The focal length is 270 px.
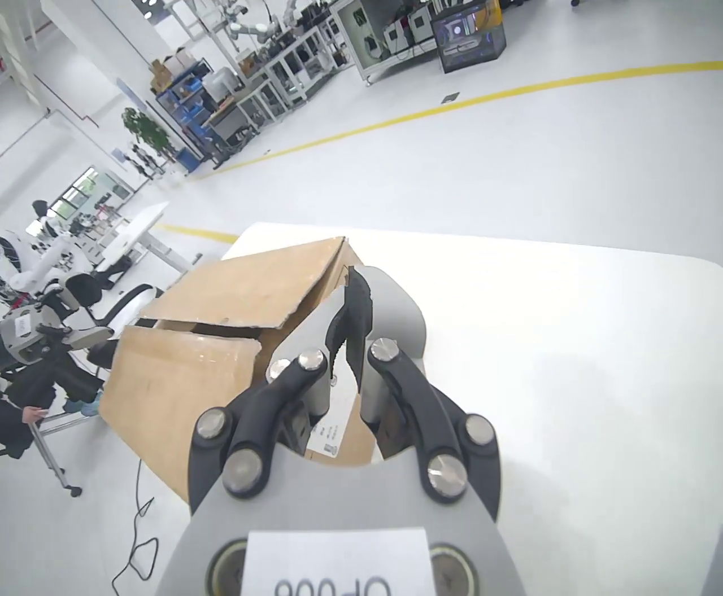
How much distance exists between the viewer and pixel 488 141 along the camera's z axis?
147.8 centimetres

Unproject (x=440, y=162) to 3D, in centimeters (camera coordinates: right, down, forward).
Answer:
(50.9, -74.4, 158.9)

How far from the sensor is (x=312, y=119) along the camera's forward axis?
11.427 ft

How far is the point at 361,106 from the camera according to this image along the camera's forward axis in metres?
2.862

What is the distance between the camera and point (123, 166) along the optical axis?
208.06 inches

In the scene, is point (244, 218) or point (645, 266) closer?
point (645, 266)

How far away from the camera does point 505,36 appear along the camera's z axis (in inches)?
85.46

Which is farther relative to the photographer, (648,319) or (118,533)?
(118,533)

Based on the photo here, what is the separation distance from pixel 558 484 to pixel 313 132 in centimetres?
357.0

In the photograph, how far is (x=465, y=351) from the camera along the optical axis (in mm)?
306

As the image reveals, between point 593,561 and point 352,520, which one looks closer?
point 352,520

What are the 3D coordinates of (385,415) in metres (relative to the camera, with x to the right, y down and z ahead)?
(0.010, 0.041, 0.087)

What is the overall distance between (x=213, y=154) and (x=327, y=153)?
302.4cm

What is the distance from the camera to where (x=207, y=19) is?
12.832 ft

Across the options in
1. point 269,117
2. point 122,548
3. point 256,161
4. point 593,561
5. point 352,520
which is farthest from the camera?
point 269,117

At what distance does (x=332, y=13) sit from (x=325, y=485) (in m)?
3.977

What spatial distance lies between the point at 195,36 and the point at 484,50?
15.828 ft

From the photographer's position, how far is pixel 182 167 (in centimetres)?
511.2

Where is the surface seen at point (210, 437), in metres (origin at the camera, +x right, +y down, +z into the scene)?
(-0.035, 0.036, 0.065)

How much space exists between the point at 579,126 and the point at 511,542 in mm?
1698

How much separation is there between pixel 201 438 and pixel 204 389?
6.84 inches

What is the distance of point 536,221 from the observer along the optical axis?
104.6 cm

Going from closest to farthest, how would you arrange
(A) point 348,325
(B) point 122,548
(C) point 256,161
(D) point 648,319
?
(A) point 348,325 → (D) point 648,319 → (B) point 122,548 → (C) point 256,161
